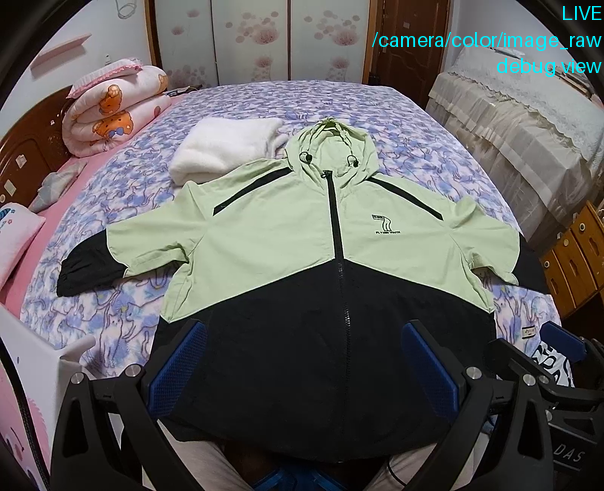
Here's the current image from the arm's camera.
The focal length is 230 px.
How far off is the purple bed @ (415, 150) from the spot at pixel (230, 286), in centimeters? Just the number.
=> 69.2
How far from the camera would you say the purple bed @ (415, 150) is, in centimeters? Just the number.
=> 64.1
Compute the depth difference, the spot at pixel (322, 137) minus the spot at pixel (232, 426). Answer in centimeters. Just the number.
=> 39.3
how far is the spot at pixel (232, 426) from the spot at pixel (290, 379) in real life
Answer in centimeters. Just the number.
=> 10.3
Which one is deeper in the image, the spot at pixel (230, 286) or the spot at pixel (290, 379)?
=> spot at pixel (230, 286)
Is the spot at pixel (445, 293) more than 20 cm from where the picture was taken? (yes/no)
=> Yes
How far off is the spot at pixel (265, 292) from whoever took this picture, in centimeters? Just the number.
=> 33.7
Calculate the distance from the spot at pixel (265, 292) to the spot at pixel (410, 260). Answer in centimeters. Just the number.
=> 25.3
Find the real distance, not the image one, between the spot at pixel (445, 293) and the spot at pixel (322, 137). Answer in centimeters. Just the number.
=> 53.5
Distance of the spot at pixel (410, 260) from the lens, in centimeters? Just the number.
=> 38.0
